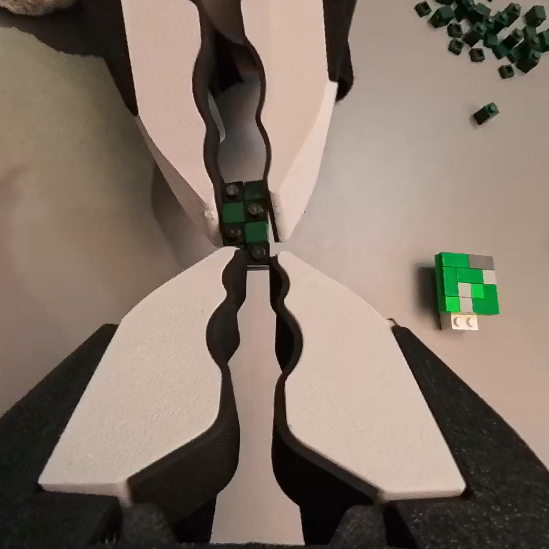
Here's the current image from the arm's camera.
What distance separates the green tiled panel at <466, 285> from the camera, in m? around 0.229 m
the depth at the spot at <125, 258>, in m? around 0.201 m
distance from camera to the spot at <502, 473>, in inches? around 2.6 in
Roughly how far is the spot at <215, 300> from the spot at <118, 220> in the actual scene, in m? around 0.124 m
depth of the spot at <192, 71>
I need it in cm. around 14.5 cm
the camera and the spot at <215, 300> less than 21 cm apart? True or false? true
